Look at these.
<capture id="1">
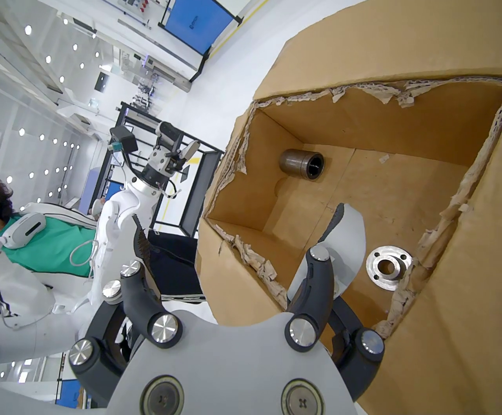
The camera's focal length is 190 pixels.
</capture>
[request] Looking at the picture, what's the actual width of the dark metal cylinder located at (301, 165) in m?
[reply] 0.054 m
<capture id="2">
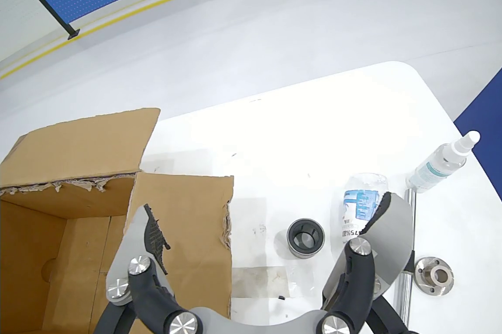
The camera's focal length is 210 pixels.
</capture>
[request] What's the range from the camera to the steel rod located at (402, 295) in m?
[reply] 0.300 m
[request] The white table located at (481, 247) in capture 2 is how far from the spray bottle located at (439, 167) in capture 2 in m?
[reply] 0.162 m
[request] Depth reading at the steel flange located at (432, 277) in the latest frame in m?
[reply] 0.291 m
